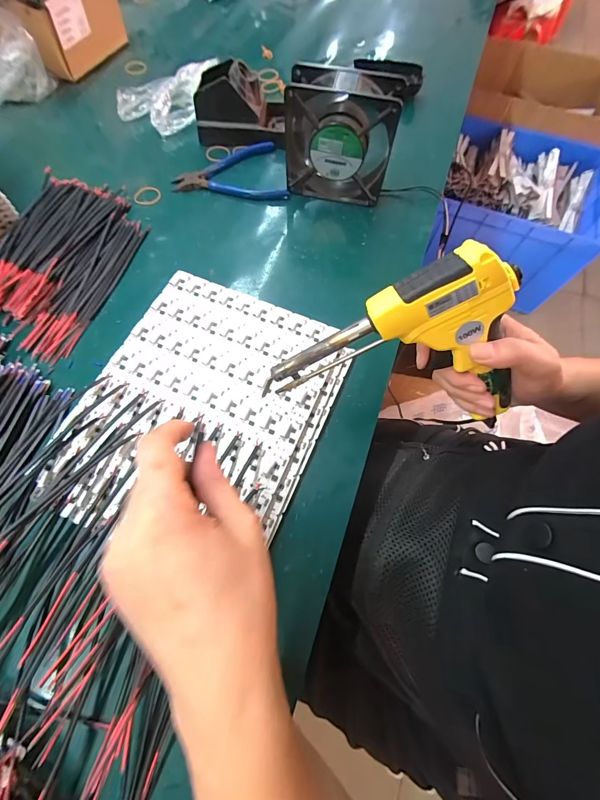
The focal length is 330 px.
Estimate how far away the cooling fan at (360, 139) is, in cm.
37.7
